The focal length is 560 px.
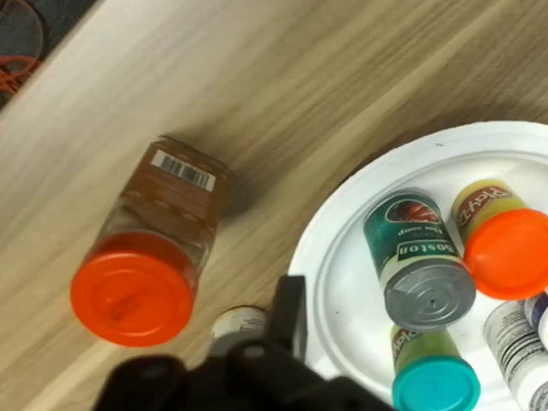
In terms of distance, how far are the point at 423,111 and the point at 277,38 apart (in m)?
0.082

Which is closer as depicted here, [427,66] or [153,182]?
[153,182]

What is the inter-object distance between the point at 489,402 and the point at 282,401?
319 mm

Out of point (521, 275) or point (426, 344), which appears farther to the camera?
point (426, 344)

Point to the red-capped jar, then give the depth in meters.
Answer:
[155,238], 0.218 meters

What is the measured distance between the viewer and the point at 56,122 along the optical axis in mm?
299

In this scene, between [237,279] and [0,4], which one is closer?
[237,279]

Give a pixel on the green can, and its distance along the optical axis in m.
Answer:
(421, 261), 0.254 m

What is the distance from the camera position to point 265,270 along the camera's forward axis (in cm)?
33.5

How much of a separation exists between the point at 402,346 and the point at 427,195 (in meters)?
0.092

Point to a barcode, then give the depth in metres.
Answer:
(183, 171), 0.274 metres

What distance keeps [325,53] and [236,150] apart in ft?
0.224

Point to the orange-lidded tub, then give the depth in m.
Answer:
(507, 238), 0.256 m

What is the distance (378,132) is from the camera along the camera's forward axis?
29.3 centimetres

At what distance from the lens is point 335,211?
0.292 meters

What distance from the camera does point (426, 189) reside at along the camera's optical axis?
303mm

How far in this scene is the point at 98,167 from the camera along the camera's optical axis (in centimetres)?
30.9

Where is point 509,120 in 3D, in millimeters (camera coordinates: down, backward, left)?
(-46, -287, -125)

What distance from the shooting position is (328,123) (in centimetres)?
29.2

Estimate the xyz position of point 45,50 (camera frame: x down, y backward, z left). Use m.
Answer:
(-0.352, -1.373, 0.512)

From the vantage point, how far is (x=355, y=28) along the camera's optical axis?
0.270 m
